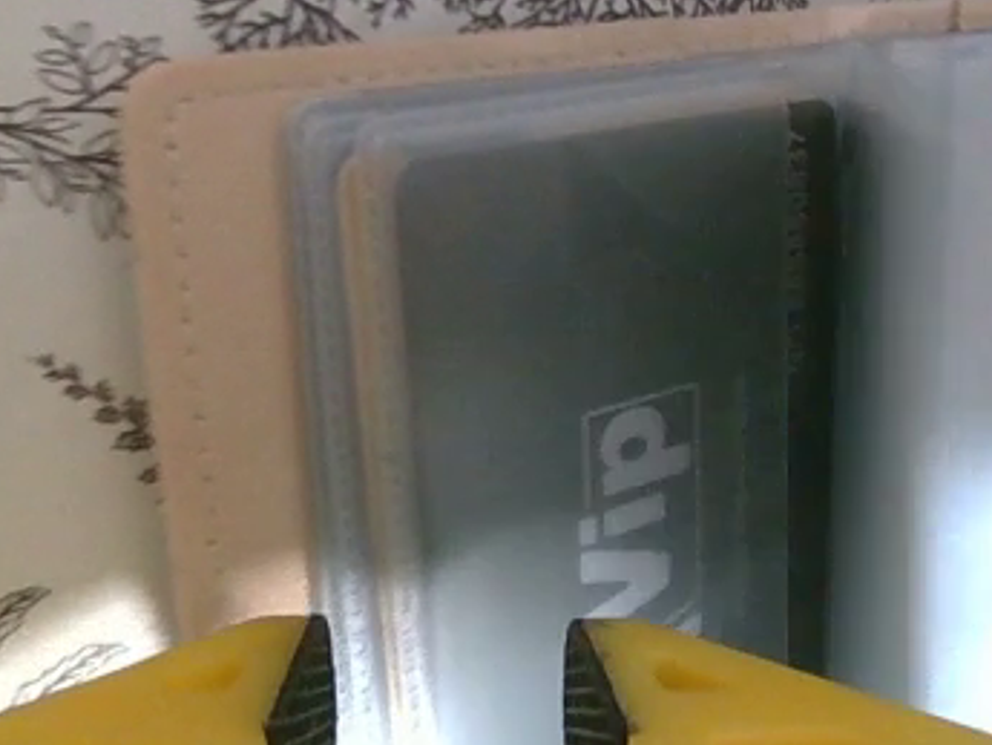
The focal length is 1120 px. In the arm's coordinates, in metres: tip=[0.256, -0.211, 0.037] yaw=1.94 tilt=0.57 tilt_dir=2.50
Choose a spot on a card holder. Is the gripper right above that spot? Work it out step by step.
Card holder: at (205, 375)
Where the gripper would land: (380, 602)
Offset right in the picture ≈ -0.014 m
Offset up in the picture ≈ 0.024 m
Picture right, in the arm's axes = (cos(yaw), sin(yaw)) = (cos(1.94), sin(1.94)) = (-0.361, 0.933)
Picture up, in the arm's axes = (-sin(yaw), cos(yaw)) = (-0.933, -0.361)
Move = offset right × picture right + offset up × picture up = -0.014 × (-0.361, 0.933) + 0.024 × (-0.933, -0.361) = (-0.017, -0.022) m
New position = tip + move = (0.256, -0.211) + (-0.017, -0.022) = (0.239, -0.233) m
Distance to move = √((-0.017)² + (-0.022)²) = 0.028 m
Lined up (within 0.02 m)? 0.028 ≥ 0.02, so no
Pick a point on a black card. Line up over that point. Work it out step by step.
Black card: at (608, 401)
Where the gripper would land: (380, 602)
Offset right in the picture ≈ 0.025 m
Offset up in the picture ≈ 0.017 m
Picture right, in the arm's axes = (cos(yaw), sin(yaw)) = (cos(1.94), sin(1.94)) = (-0.361, 0.933)
Picture up, in the arm's axes = (-sin(yaw), cos(yaw)) = (-0.933, -0.361)
Move = offset right × picture right + offset up × picture up = 0.025 × (-0.361, 0.933) + 0.017 × (-0.933, -0.361) = (-0.025, 0.017) m
New position = tip + move = (0.256, -0.211) + (-0.025, 0.017) = (0.231, -0.194) m
Distance to move = √((-0.025)² + 0.017²) = 0.030 m
Lined up before the move (within 0.02 m)? 0.030 ≥ 0.02, so no
